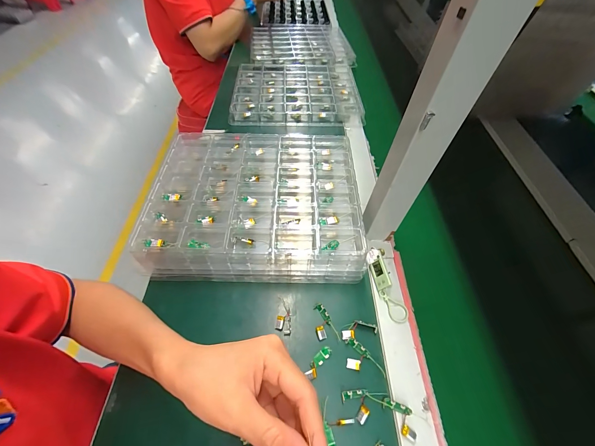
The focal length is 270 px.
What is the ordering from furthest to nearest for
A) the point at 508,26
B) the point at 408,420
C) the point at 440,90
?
the point at 408,420 > the point at 440,90 > the point at 508,26

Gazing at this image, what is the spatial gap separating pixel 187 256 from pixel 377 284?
0.25m

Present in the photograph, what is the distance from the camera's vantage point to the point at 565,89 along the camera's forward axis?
58.6cm

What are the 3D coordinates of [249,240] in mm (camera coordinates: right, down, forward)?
(-62, 23, 349)

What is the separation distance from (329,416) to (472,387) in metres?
0.80

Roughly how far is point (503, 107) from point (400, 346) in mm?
619

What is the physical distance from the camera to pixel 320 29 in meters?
0.84

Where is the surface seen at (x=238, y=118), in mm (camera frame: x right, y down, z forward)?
(-126, -226, 576)

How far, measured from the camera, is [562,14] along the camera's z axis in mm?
461

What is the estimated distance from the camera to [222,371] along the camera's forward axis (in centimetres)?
18.6

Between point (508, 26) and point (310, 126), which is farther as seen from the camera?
point (310, 126)

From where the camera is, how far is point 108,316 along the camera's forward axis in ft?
0.88

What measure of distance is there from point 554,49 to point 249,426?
30.57 inches

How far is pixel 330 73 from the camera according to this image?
683 mm

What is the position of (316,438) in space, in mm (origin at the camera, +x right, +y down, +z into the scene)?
(12, 137, 169)

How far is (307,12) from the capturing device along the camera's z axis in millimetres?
909

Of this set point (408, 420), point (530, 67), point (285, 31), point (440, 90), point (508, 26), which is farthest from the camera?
point (285, 31)

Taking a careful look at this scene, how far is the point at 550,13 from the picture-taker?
45.7 cm

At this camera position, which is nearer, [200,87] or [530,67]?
[530,67]

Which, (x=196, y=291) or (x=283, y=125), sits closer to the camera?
(x=196, y=291)

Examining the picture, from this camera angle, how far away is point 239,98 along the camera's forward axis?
61.2 cm

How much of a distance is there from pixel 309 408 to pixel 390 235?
28.1 centimetres

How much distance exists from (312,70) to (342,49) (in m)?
0.16
